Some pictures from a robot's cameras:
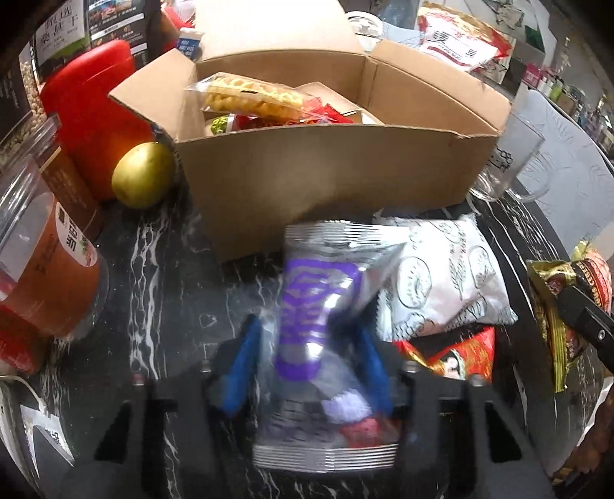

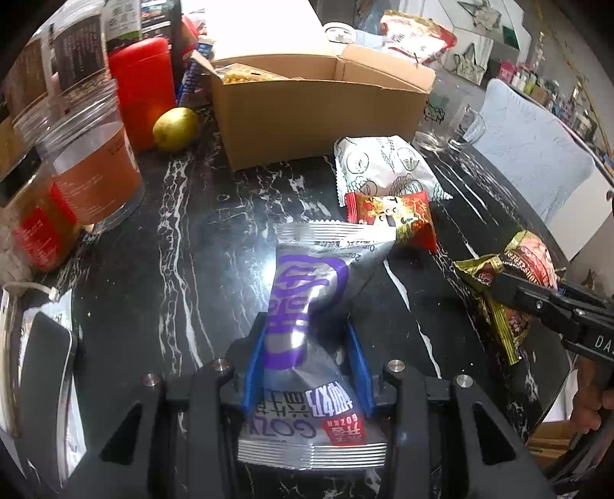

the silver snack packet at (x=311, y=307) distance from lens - 8.4 cm.
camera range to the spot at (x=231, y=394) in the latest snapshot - 6.5 cm.
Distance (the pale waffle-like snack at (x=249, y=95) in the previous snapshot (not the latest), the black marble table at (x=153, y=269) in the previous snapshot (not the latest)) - 13.8 cm.
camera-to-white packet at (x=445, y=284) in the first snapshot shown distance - 10.9 cm.
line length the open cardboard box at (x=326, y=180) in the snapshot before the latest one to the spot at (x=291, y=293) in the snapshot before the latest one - 5.8 cm.
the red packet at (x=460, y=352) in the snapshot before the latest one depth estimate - 9.4 cm.
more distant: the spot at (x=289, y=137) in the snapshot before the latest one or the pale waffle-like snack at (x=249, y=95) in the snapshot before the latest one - The pale waffle-like snack at (x=249, y=95) in the snapshot before the latest one.
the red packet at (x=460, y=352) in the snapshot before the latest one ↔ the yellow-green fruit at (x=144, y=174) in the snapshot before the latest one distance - 23.1 cm.
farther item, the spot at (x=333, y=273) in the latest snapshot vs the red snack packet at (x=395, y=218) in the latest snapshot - The red snack packet at (x=395, y=218) in the latest snapshot.
